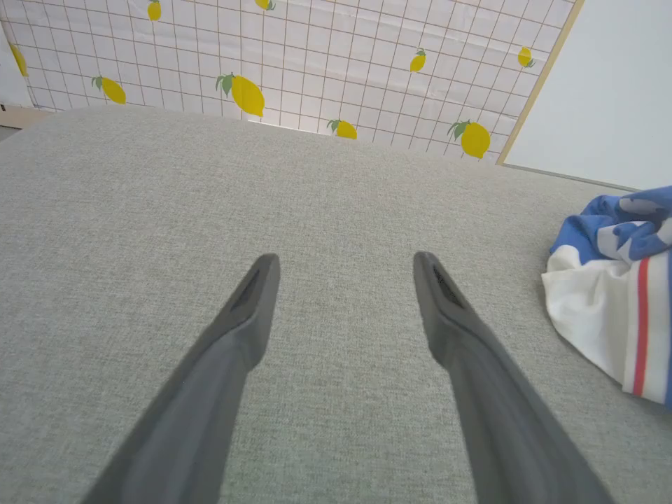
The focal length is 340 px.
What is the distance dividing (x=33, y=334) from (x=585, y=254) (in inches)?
12.67

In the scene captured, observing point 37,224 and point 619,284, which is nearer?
point 619,284

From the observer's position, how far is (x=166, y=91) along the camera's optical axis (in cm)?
79.8

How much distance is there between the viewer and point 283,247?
0.222 meters

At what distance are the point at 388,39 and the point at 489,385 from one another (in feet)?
2.610

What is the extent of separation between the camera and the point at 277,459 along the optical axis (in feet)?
0.457

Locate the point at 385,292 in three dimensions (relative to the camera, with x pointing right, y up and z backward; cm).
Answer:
(2.9, -2.4, -20.7)

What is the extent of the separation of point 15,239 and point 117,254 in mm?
66

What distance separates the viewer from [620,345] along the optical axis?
7.35 inches

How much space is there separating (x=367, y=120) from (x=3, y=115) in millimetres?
942

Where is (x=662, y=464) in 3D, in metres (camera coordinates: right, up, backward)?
(0.154, -0.101, -0.157)

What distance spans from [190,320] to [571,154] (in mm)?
1215

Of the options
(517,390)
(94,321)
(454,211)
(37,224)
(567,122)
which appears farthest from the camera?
(567,122)

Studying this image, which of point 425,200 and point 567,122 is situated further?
point 567,122

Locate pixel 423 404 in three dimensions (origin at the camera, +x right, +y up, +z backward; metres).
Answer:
(0.041, -0.071, -0.162)

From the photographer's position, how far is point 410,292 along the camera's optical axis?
0.211 metres

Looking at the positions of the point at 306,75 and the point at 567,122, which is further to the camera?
the point at 567,122

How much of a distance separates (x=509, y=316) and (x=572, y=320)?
3.6 cm

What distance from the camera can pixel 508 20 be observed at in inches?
26.31

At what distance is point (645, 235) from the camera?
192 millimetres

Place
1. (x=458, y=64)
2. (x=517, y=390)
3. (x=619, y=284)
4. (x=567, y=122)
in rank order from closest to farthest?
(x=517, y=390), (x=619, y=284), (x=458, y=64), (x=567, y=122)

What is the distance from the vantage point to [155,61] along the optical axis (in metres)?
0.754

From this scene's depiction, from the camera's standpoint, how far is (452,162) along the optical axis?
0.373 m
